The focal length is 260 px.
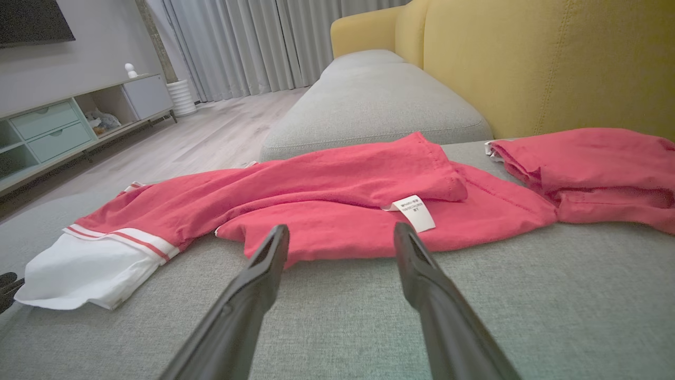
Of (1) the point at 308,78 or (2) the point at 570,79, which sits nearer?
(2) the point at 570,79

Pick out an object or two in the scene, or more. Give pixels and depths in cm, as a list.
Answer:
- yellow backrest (528,63): 46.4 cm
- low cabinet (53,131): 161.2 cm
- garment (327,190): 24.4 cm

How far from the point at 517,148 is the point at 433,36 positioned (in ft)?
3.710

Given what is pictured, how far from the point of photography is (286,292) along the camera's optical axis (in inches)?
7.27

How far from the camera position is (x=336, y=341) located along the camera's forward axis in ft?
0.501

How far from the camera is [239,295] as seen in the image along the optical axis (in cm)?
7.4

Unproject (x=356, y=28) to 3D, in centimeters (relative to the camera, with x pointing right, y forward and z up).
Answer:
(17.6, 243.7, 173.0)

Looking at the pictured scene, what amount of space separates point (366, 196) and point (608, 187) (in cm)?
19.0

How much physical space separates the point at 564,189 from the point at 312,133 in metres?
0.494

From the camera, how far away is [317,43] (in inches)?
124.74

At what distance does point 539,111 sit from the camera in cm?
47.1

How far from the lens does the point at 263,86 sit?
3485 millimetres

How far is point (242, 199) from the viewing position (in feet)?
0.794

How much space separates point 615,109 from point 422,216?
49.9 centimetres

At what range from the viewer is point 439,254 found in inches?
7.63

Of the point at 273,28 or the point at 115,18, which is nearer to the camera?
the point at 115,18

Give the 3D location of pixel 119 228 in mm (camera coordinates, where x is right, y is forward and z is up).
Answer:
(-232, 270, -19)

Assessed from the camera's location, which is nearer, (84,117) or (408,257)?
(408,257)
